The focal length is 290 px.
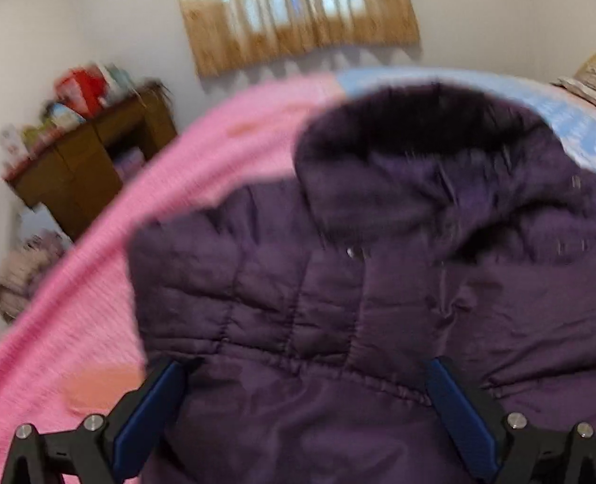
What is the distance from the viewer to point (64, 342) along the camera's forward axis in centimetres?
17.1

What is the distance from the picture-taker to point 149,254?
13.2 centimetres

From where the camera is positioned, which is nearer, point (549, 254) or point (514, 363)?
point (514, 363)

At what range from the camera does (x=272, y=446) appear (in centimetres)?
8.4

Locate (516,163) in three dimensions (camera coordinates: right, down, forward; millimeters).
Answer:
(189, -76, 198)

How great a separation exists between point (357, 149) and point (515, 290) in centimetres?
15.7

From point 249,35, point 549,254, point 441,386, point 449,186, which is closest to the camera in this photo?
point 441,386

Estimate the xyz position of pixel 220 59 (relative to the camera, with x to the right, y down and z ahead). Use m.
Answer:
(-0.487, -1.181, 1.562)

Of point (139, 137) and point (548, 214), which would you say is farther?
point (139, 137)

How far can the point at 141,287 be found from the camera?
0.426 feet

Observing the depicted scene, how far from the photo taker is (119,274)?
0.712ft

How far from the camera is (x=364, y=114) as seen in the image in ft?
0.722

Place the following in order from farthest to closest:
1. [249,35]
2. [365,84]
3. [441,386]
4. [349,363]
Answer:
[249,35] > [365,84] > [349,363] > [441,386]

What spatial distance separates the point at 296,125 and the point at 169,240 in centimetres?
32.6

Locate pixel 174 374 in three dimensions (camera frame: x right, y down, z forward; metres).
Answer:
(-0.047, 0.048, 0.095)

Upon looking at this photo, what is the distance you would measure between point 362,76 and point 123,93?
1.444 m

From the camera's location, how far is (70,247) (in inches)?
45.00

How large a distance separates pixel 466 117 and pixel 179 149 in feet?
1.401

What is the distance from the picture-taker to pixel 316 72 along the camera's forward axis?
5.471 ft

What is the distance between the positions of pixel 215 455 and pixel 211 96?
2095mm

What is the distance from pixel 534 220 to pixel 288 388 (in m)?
0.200

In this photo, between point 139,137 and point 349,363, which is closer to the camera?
point 349,363

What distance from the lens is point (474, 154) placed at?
0.759ft
